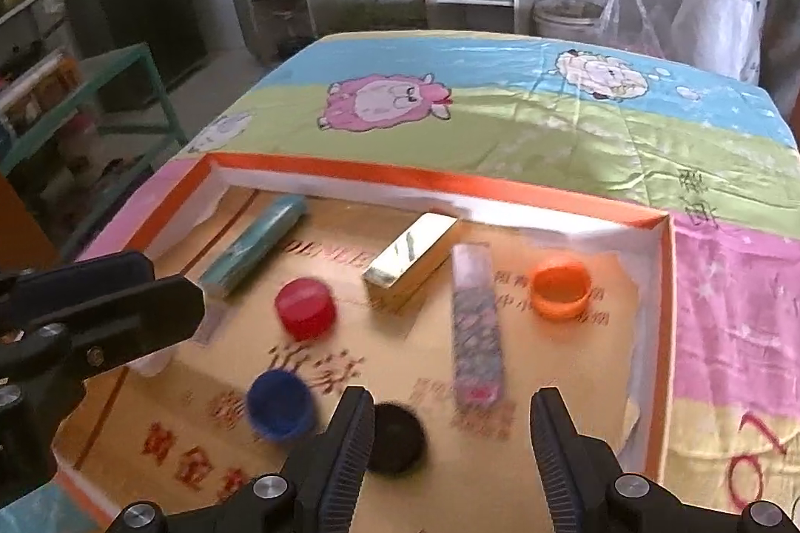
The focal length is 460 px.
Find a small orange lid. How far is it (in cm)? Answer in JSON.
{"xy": [560, 283], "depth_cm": 21.7}
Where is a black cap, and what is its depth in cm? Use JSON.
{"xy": [400, 440], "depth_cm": 16.4}
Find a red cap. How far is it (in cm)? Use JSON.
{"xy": [306, 306], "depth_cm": 20.6}
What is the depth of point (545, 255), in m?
0.24
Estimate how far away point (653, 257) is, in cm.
21.4
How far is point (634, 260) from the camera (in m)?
0.22
